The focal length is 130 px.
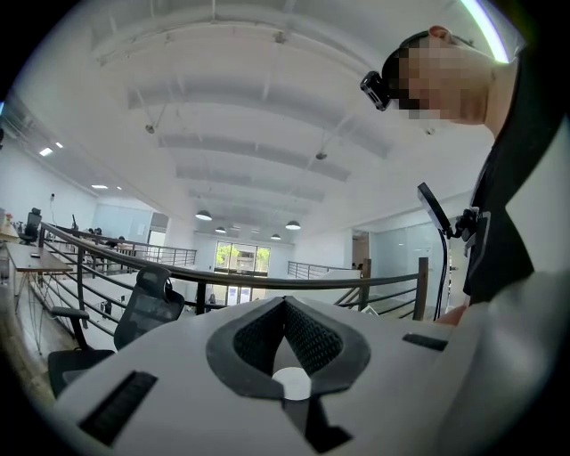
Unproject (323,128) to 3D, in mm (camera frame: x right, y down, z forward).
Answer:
(766, -2024, 2277)

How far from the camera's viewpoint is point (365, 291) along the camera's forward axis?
1.19m

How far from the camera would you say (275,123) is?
2453 mm

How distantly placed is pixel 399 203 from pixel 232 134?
420.5cm

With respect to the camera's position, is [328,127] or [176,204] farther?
[176,204]

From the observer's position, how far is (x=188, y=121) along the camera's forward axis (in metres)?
2.25

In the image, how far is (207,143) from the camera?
9.841 ft

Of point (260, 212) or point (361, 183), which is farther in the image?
point (260, 212)

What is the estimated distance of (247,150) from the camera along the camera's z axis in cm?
326.7

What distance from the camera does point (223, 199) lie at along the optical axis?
18.555 ft

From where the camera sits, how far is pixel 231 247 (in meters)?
7.08

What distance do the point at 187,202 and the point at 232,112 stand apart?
4746 mm

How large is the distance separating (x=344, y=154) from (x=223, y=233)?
6701mm

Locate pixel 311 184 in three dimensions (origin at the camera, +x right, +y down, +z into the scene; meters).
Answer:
(0.927, -1.614, 4.650)

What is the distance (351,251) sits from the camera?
4.40 meters

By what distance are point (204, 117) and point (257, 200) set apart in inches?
155.81

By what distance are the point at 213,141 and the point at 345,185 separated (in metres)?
4.14

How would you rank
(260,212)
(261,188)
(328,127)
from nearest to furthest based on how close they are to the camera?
(328,127) → (261,188) → (260,212)

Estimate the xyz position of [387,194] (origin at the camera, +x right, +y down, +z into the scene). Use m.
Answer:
(2.420, -0.835, 2.695)

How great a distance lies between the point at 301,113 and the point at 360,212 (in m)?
2.84

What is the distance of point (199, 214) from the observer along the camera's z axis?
3.99 metres

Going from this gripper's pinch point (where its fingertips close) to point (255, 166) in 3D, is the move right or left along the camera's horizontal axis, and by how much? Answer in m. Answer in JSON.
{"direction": "left", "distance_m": 0.947}

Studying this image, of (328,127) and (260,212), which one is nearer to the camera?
(328,127)

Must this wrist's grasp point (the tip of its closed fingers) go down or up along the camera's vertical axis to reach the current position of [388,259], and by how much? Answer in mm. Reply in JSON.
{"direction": "down", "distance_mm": 1047}

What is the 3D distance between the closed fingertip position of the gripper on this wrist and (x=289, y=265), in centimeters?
759.7

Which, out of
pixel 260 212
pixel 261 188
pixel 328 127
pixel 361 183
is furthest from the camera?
pixel 260 212

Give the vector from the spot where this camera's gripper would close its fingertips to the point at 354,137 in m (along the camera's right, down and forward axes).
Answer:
(1.475, -2.026, 2.259)
